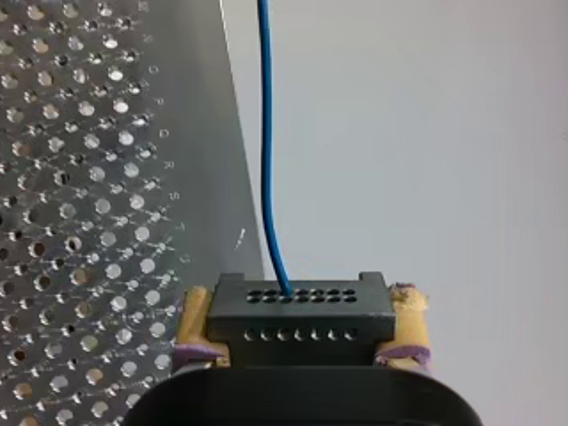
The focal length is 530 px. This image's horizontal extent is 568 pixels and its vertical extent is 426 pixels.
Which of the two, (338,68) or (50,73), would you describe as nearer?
(50,73)

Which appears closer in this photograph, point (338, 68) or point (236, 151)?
point (236, 151)

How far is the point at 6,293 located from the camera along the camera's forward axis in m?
0.315

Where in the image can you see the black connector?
[300, 315]

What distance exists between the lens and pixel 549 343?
3.809 ft

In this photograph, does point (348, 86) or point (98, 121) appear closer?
point (98, 121)

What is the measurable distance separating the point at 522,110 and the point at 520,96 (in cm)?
3.2

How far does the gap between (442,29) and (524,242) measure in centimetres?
49.6

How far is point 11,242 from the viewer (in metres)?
0.316

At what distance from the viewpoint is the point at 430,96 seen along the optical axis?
1134 millimetres

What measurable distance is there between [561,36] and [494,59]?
0.194 m

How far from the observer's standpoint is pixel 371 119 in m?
1.093

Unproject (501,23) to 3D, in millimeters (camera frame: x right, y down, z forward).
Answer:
(487, -423, 1203)

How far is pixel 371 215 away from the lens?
1.076m

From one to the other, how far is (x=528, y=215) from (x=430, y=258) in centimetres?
25.9

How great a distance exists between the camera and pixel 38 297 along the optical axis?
12.46 inches

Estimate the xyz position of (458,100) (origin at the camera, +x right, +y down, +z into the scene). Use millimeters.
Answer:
(376, -242, 1151)

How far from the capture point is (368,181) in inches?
42.60
